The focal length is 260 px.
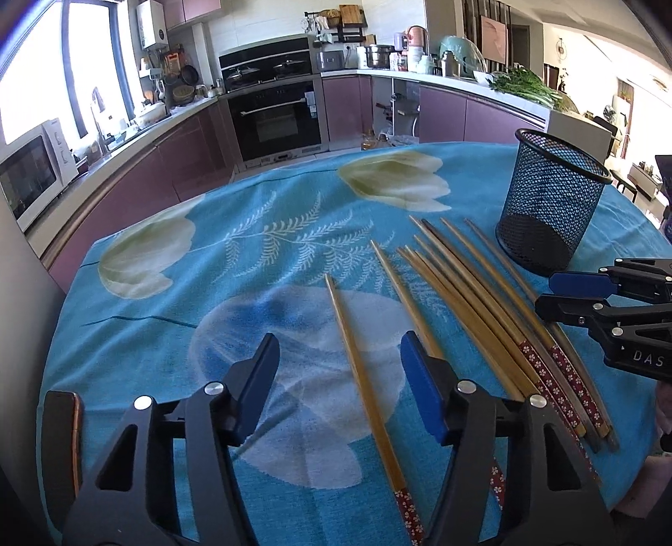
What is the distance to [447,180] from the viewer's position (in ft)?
0.889

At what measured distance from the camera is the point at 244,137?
6.588ft

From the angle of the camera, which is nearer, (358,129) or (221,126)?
(221,126)

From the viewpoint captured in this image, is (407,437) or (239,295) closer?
(407,437)

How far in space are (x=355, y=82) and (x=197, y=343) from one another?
244.0cm

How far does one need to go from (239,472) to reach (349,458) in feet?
0.190

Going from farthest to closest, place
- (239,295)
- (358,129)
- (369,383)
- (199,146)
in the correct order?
(358,129) > (199,146) > (239,295) > (369,383)

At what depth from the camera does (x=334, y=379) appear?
0.132 m

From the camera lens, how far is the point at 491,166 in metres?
0.291

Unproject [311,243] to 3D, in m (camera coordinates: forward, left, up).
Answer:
(0.211, 0.023, 0.023)

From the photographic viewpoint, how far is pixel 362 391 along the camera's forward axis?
125 mm

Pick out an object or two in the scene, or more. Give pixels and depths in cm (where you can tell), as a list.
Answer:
- mesh cup [550,202]
- blue flowered tablecloth [168,319]: 16.5 cm
- dark phone-like slab [63,441]

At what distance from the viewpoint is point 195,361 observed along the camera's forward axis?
5.62 inches

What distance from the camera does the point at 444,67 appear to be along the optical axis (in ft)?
3.169

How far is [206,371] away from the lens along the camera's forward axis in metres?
0.138

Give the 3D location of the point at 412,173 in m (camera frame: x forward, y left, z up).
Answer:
(0.280, -0.087, 0.115)

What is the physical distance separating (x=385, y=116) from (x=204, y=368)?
2.039 m

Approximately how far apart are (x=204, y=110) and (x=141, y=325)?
194.5 cm
